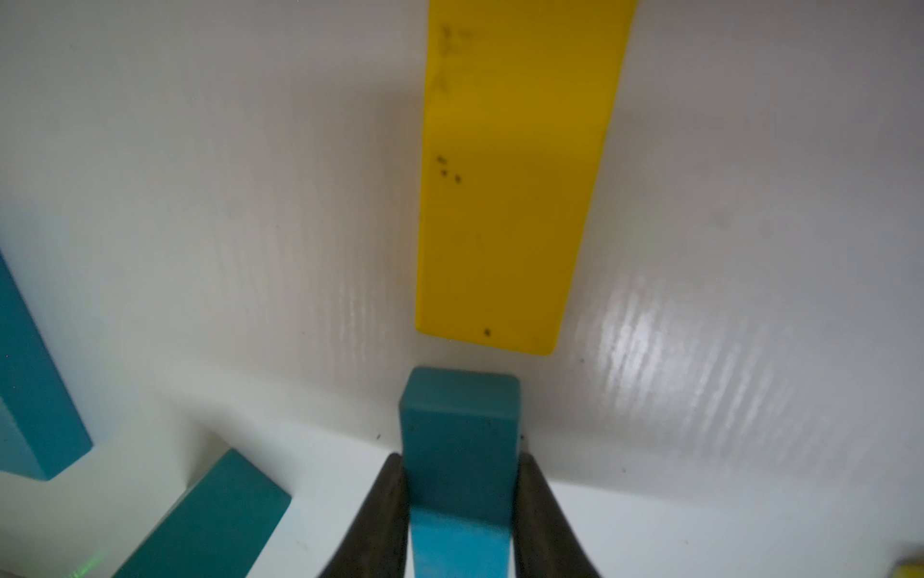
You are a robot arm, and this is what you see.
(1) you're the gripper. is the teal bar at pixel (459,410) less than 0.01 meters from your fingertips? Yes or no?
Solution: No.
